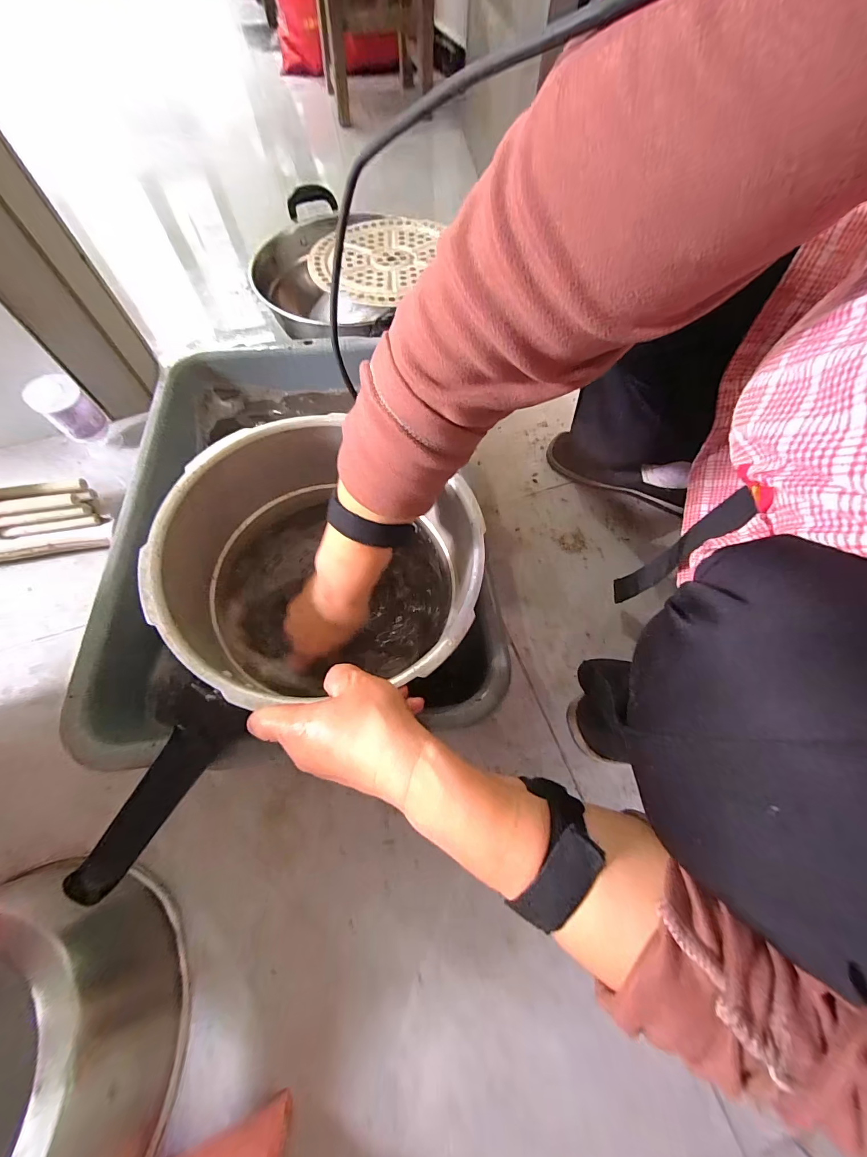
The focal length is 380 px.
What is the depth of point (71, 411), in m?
0.53
